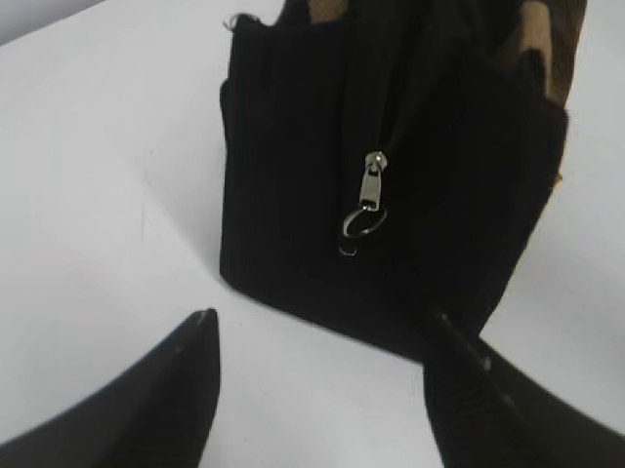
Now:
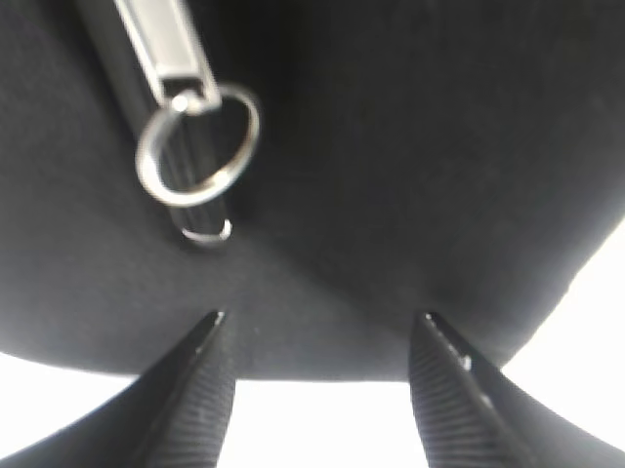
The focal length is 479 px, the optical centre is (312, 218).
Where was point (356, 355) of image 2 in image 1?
[396, 327]
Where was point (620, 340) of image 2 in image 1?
[545, 374]
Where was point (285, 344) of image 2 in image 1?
[361, 309]
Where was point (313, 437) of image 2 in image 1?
[359, 365]
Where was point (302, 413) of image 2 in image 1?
[356, 351]
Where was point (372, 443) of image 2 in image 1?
[389, 378]
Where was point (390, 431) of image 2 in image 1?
[400, 376]
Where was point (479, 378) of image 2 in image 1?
on the gripper
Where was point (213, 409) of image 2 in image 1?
on the gripper
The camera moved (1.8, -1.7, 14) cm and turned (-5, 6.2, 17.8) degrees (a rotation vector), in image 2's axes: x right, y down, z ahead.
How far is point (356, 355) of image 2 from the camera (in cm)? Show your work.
In image 1: (396, 327)
Lens distortion: small
With the camera's turn undone = (396, 327) rotated by (5, -6.2, -17.8) degrees = (365, 261)
Parallax in y = 261 - 355 = -94 px
Pixels from centre = 261 - 218 = 43 px
Depth = (focal length * move down - pixels from centre * move ahead) / parallax = (479 * (-1.7) - 43 * 14) / (-94) = (-814.3 - 602) / (-94) = -1416.3 / (-94) = 15.1 cm
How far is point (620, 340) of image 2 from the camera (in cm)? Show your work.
In image 1: (545, 374)
Lens distortion: small
With the camera's turn undone = (545, 374) rotated by (5, -6.2, -17.8) degrees = (509, 258)
Parallax in x = 509 - 620 = -111 px
Pixels from centre = 509 - 312 = 197 px
Depth = (focal length * move right - pixels from centre * move ahead) / parallax = (479 * 1.8 - 197 * 14) / (-111) = (862.2 - 2758) / (-111) = -1895.8 / (-111) = 17.1 cm
